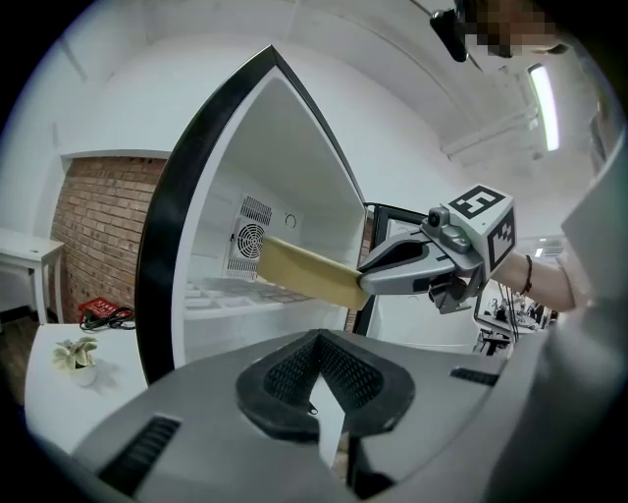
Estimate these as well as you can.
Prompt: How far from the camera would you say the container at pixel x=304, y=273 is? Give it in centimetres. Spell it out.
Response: sixteen centimetres

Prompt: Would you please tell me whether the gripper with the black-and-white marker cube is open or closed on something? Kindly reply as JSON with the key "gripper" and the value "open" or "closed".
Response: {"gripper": "closed"}

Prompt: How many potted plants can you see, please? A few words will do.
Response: One potted plant

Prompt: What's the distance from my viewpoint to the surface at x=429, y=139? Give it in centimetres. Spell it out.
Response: ninety-four centimetres

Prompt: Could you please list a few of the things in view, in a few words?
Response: Open white-lined cabinet, yellow block, grippers, small plant, brick wall

